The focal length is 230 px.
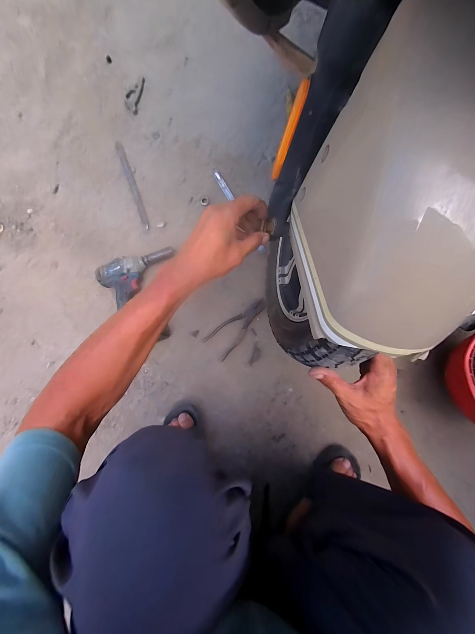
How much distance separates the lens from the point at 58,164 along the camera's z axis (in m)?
0.68

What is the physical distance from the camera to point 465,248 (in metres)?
0.17

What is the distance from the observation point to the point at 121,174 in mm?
657

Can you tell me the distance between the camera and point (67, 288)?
635mm

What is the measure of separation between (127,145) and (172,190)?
0.20 m

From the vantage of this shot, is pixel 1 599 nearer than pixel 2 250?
Yes

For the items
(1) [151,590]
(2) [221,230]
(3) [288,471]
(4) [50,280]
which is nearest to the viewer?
(1) [151,590]

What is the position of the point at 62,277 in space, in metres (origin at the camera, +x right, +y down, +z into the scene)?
(-0.495, -0.112, 0.643)

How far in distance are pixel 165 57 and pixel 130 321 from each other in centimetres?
90.3

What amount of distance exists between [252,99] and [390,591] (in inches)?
38.86

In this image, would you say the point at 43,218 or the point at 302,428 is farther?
the point at 43,218

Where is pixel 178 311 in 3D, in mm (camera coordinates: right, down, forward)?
(-161, -15, 621)

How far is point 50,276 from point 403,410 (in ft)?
3.29

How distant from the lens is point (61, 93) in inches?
28.06

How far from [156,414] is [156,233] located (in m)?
0.49

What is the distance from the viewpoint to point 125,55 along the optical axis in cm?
70.9

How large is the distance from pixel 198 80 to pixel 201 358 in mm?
831

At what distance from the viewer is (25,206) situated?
2.239 feet

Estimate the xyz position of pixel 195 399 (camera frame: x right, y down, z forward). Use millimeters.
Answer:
(-106, 209, 575)

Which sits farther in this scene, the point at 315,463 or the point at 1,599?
the point at 315,463

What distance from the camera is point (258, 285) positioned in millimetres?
604

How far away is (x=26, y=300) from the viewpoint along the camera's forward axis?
0.65 m

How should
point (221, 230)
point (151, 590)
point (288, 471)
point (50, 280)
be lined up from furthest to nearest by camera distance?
point (50, 280), point (288, 471), point (221, 230), point (151, 590)
